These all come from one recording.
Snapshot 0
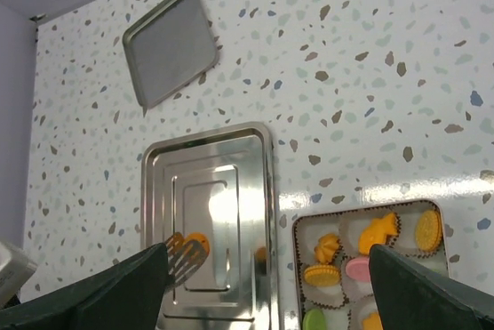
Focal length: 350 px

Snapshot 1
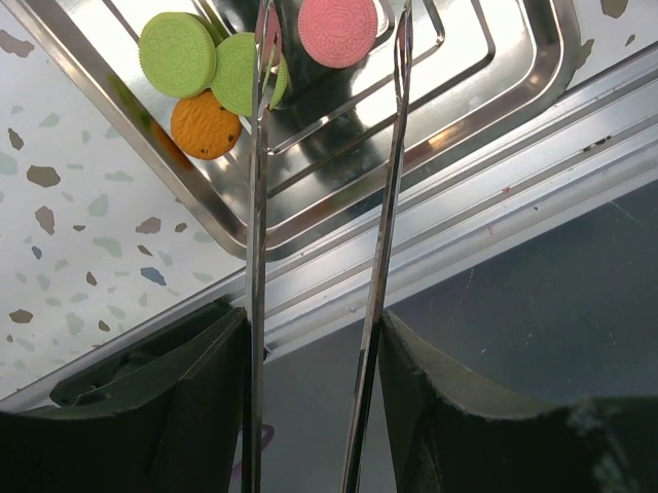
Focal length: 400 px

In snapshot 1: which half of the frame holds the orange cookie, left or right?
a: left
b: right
a: left

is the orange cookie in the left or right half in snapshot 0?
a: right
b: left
a: right

